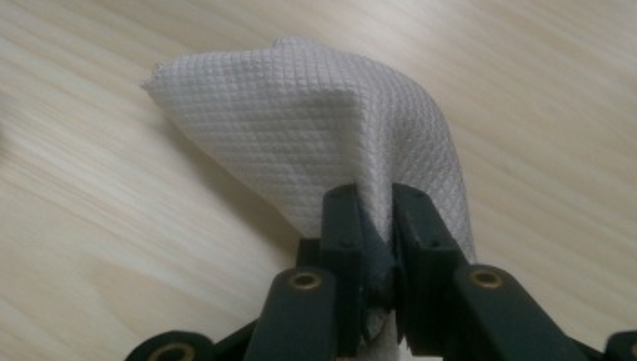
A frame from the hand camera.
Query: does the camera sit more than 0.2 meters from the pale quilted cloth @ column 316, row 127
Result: no
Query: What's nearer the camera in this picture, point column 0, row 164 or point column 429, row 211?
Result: point column 429, row 211
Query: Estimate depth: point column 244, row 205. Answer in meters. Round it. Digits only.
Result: 0.14
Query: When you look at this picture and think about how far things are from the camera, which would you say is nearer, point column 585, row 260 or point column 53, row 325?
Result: point column 53, row 325
